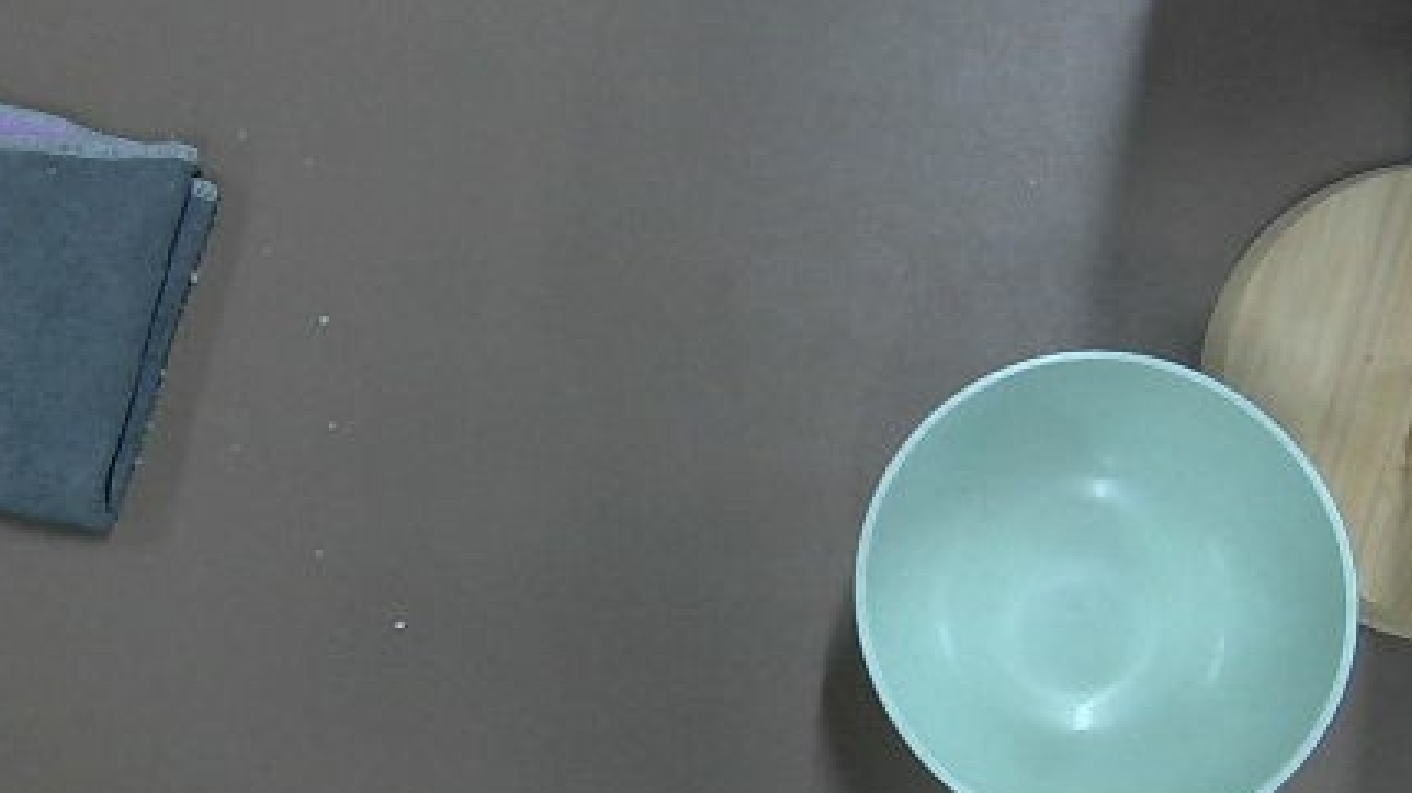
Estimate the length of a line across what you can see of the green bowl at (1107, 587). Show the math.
Actual size ≈ 13.2 cm
Edges: (857, 600), (1354, 600)
Size in the image = 1354 - 857 = 497 px
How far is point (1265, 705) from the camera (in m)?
0.418
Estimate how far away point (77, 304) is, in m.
0.476
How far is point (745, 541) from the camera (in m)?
0.468
